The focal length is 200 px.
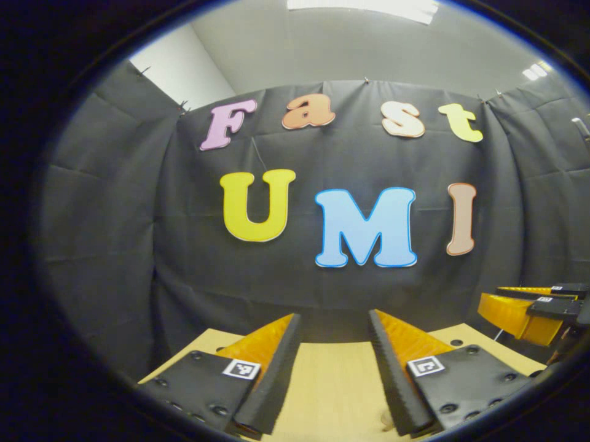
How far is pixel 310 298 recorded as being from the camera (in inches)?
20.43

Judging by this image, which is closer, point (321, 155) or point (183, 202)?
point (321, 155)

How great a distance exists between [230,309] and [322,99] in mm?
843

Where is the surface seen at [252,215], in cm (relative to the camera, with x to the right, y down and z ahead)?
(-12.7, -1.9, 56.7)

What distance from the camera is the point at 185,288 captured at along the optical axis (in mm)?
618

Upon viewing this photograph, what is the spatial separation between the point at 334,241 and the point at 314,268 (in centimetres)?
10.3

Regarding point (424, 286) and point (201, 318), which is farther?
point (201, 318)

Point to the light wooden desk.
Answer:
(333, 393)

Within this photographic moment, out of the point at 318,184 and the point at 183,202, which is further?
the point at 183,202

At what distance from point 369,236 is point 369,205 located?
9.1 centimetres

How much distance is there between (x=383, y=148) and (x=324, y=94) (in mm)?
297

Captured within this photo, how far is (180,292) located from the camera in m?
0.621

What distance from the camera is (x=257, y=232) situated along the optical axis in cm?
55.7

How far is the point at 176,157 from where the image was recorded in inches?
25.59

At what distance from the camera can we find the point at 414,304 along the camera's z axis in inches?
17.74

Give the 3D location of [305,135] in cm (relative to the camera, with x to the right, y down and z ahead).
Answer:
(2.2, -28.6, 52.9)

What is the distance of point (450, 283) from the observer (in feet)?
1.404

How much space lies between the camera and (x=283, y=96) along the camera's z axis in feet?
1.824
